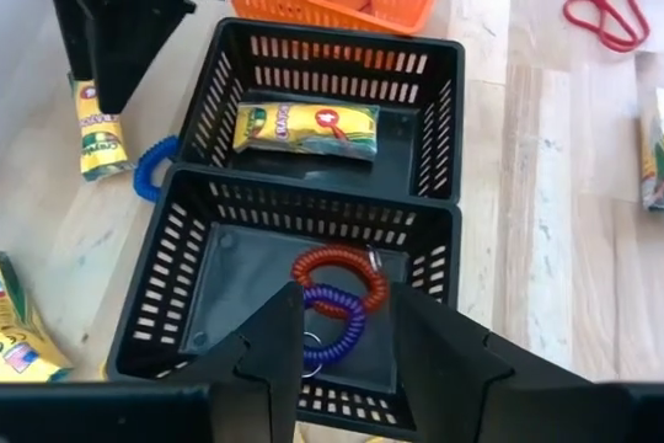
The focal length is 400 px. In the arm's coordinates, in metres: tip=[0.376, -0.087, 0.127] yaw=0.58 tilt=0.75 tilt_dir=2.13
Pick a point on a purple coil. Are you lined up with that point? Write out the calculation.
Purple coil: at (330, 330)
Going straight down, the gripper lands at: (320, 345)
Gap right in the picture ≈ 0.005 m
Gap up in the picture ≈ 0.008 m
Picture right, in the arm's axes = (cos(yaw), sin(yaw)) = (cos(0.58), sin(0.58)) = (0.836, 0.548)
Picture up, in the arm's axes = (-sin(yaw), cos(yaw)) = (-0.548, 0.836)
Move = gap right * picture right + gap up * picture up = 0.005 * (0.836, 0.548) + 0.008 * (-0.548, 0.836) = (0.000, 0.009) m
Goal = tip + move = (0.376, -0.087) + (0.000, 0.009) = (0.376, -0.078) m
Length of the move = sqrt(0.000^2 + 0.009^2) = 0.009 m
Lined up (within 0.02 m)? 0.009 < 0.02, so yes
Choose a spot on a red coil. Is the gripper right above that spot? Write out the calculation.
Red coil: at (337, 278)
Going straight down, the gripper lands at: (320, 345)
Gap right in the picture ≈ 0.010 m
Gap up in the picture ≈ 0.040 m
Picture right, in the arm's axes = (cos(yaw), sin(yaw)) = (cos(0.58), sin(0.58)) = (0.836, 0.548)
Picture up, in the arm's axes = (-sin(yaw), cos(yaw)) = (-0.548, 0.836)
Move = gap right * picture right + gap up * picture up = 0.010 * (0.836, 0.548) + 0.040 * (-0.548, 0.836) = (-0.014, 0.039) m
Goal = tip + move = (0.376, -0.087) + (-0.014, 0.039) = (0.362, -0.048) m
Length of the move = sqrt((-0.014)^2 + 0.039^2) = 0.041 m
Lined up (within 0.02 m)? 0.041 >= 0.02, so no
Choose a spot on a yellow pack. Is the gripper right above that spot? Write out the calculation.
Yellow pack: at (306, 129)
Going straight down, the gripper lands at: (320, 345)
Gap right in the picture ≈ -0.009 m
Gap up in the picture ≈ 0.131 m
Picture right, in the arm's axes = (cos(yaw), sin(yaw)) = (cos(0.58), sin(0.58)) = (0.836, 0.548)
Picture up, in the arm's axes = (-sin(yaw), cos(yaw)) = (-0.548, 0.836)
Move = gap right * picture right + gap up * picture up = -0.009 * (0.836, 0.548) + 0.131 * (-0.548, 0.836) = (-0.079, 0.105) m
Goal = tip + move = (0.376, -0.087) + (-0.079, 0.105) = (0.297, 0.018) m
Length of the move = sqrt((-0.079)^2 + 0.105^2) = 0.131 m
Lined up (within 0.02 m)? 0.131 >= 0.02, so no
